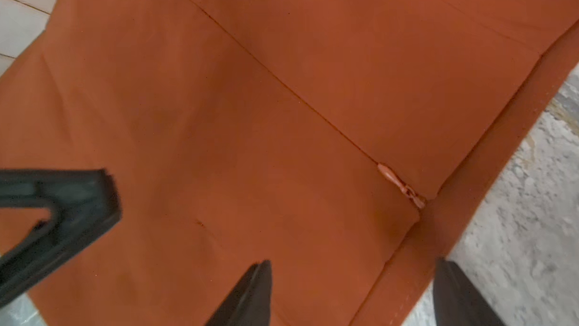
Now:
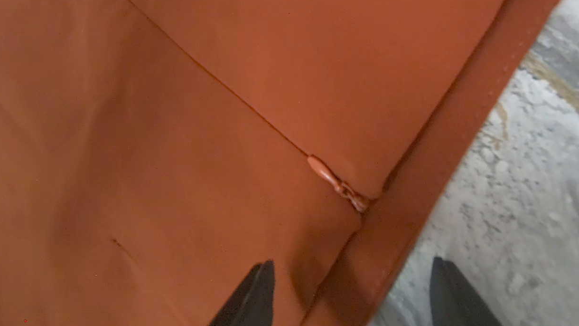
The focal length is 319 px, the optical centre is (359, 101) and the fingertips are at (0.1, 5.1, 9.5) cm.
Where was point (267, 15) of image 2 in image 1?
[350, 54]
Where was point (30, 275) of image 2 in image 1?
[120, 248]
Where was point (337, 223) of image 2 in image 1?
[401, 216]
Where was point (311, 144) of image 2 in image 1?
[381, 155]
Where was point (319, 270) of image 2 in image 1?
[386, 250]
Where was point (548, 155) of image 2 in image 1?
[564, 175]
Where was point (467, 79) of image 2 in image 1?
[506, 115]
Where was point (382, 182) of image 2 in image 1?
[438, 187]
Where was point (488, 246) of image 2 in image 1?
[517, 240]
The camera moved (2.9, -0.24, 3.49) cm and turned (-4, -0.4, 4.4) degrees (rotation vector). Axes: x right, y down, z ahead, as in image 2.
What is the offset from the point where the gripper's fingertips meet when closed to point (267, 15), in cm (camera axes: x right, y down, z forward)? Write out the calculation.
Same point in image 1: (350, 54)
Lens distortion: small
Corrected for the turn = (350, 54) rotated by (4, 0.4, -4.4) degrees = (348, 32)
Disparity in x = 348 - 267 = 81 px
Pixels from centre = 348 - 359 = -11 px
Depth = (focal length * move right - pixels from centre * move ahead) / disparity = (319 * 2.9 - (-11) * 3.49) / 81 = (925.1 - (-38.39)) / 81 = 963.49 / 81 = 11.9 cm
Right of the camera ~ -3.4 cm
Down from the camera ~ -3.0 cm
Offset = (right, down, depth) - fingertips = (-3.4, -3.0, 11.9) - (0.1, 5.1, 9.5) = (-3.5, -8.1, 2.4) cm
Is that point where the fingertips would close? no
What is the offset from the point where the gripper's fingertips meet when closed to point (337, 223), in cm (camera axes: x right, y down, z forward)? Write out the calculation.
Same point in image 1: (401, 216)
Lens distortion: small
Corrected for the turn = (401, 216) rotated by (4, 0.4, -4.4) degrees = (410, 188)
Disparity in x = 410 - 337 = 73 px
Pixels from centre = 410 - 359 = 51 px
Depth = (focal length * move right - pixels from centre * move ahead) / disparity = (319 * 2.9 - 51 * 3.49) / 73 = (925.1 - 177.99) / 73 = 747.11 / 73 = 10.2 cm
Right of the camera ~ -0.7 cm
Down from the camera ~ 3.6 cm
Offset = (right, down, depth) - fingertips = (-0.7, 3.6, 10.2) - (0.1, 5.1, 9.5) = (-0.8, -1.5, 0.7) cm
Is that point where the fingertips would close? maybe
